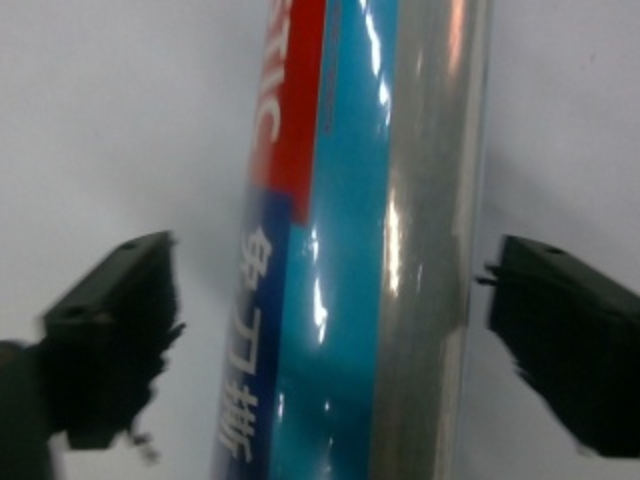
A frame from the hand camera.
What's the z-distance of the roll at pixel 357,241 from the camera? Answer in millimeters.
~87 mm
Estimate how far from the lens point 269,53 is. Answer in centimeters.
~10.4 cm
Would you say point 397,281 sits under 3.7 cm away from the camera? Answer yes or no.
no
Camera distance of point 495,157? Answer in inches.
~6.0 in
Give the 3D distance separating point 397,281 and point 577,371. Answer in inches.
~1.3 in
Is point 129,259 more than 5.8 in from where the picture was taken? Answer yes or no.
no
